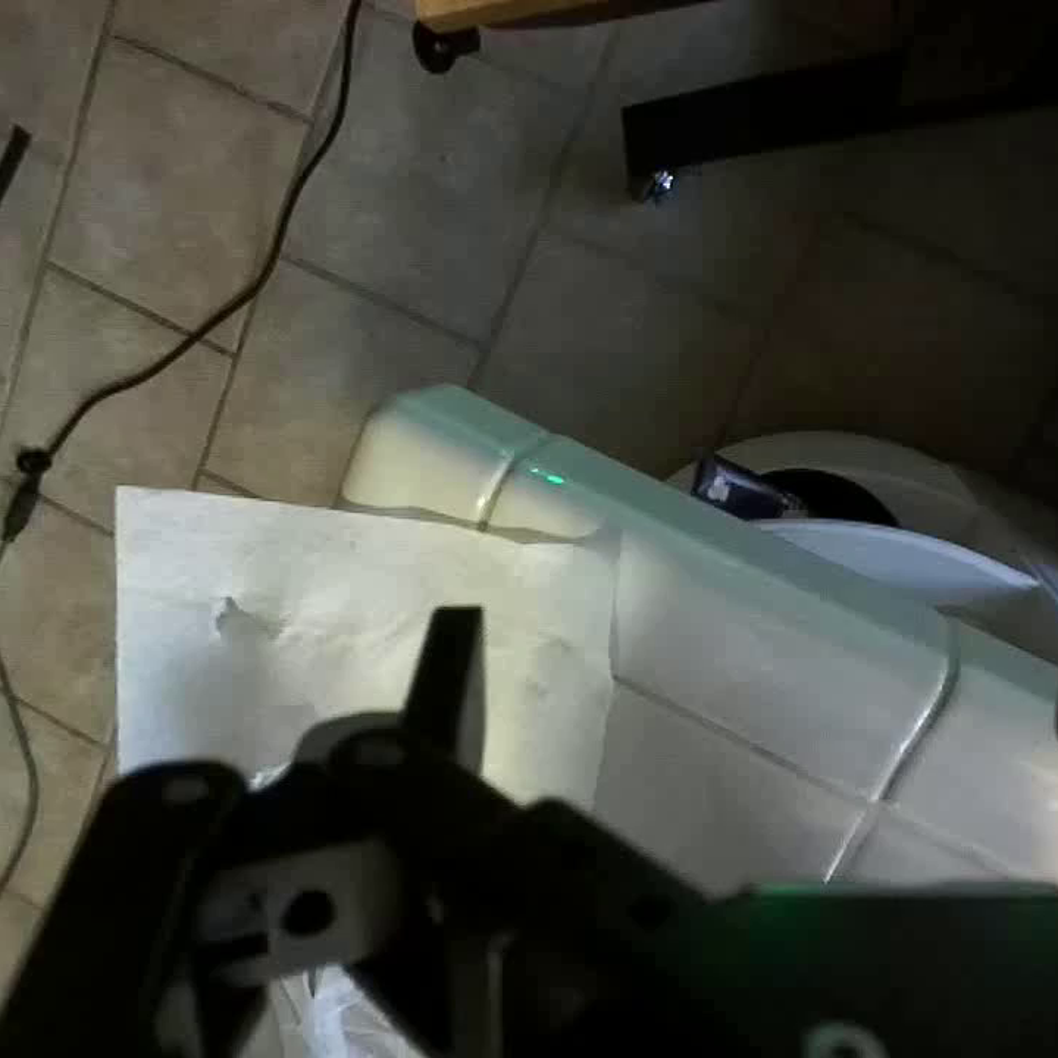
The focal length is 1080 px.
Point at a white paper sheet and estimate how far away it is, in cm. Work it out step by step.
Position in the image: (276, 597)
Endpoints: (118, 628), (608, 667)
Size in the image = √((608 − 118)² + (667 − 628)²) = 492 px
Real size ≈ 17.7 cm
Distance from the camera = focal length × real size ÷ size in the image = 1080 × 17.7 ÷ 492 = 38.9 cm
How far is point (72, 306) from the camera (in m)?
1.52
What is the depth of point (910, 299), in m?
1.23
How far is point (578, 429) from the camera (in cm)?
136.0
